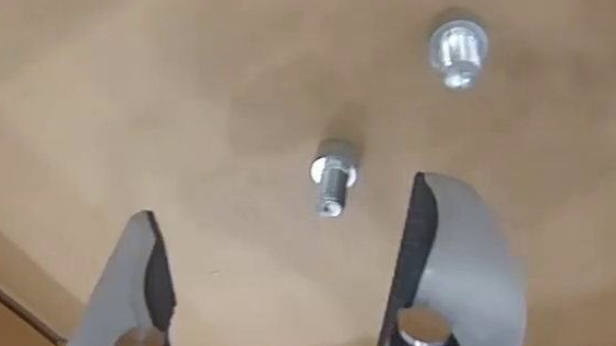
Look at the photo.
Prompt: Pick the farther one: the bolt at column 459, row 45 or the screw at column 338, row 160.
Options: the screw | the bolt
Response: the screw

